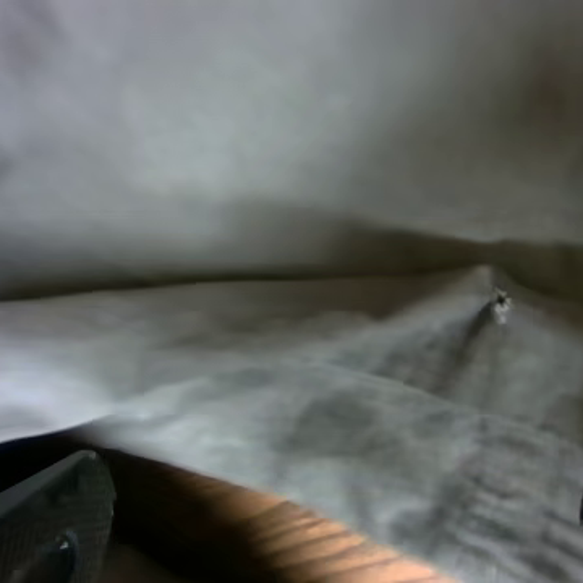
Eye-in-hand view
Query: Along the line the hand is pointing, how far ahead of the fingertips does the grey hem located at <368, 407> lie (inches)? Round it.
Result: 2
